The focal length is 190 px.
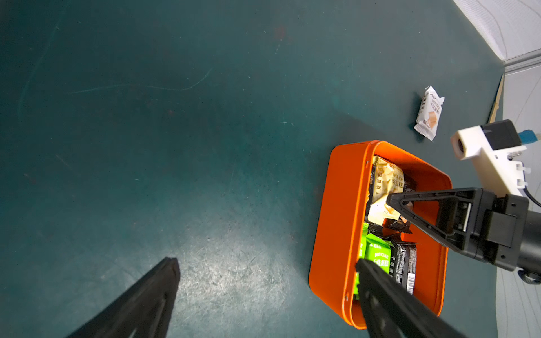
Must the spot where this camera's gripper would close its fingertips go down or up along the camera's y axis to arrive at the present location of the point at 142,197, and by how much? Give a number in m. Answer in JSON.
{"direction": "up", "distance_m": 0.025}

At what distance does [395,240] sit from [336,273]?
129 millimetres

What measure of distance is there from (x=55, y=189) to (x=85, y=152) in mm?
30

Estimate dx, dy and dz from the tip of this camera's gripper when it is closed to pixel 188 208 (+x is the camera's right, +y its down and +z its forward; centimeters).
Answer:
(-7.2, -1.4, 7.6)

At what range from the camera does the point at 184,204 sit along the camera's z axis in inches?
6.68

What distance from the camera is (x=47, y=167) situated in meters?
0.132

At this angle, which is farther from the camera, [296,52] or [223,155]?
[296,52]

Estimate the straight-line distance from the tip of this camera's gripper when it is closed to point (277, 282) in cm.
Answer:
13.3

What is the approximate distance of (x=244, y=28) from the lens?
19.7cm

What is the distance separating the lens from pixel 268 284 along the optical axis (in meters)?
0.204

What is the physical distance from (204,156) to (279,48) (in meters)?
0.143

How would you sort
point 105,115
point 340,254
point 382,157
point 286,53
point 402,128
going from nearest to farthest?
point 105,115 → point 340,254 → point 286,53 → point 382,157 → point 402,128

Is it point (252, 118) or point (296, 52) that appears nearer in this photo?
point (252, 118)

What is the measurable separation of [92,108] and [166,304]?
14.5cm

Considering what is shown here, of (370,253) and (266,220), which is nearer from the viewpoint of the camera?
(266,220)

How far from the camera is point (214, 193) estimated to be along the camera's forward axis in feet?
0.594

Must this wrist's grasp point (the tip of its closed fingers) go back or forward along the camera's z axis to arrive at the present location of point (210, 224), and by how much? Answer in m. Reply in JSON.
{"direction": "forward", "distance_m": 0.084}

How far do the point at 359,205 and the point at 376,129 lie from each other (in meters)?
0.147

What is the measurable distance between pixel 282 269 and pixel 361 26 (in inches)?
12.97

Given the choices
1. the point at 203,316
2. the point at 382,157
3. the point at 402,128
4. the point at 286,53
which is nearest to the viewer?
the point at 203,316

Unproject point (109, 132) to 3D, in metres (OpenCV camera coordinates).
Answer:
(-0.124, -0.024, 0.148)

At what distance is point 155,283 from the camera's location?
76mm

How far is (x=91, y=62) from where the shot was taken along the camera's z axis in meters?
0.144

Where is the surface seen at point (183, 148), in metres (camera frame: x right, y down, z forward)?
(-0.076, -0.014, 0.170)

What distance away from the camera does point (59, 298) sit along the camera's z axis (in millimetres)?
134

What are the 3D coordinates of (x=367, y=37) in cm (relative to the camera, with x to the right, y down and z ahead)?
(14.8, -17.8, 28.2)

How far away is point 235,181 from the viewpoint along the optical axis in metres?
0.190
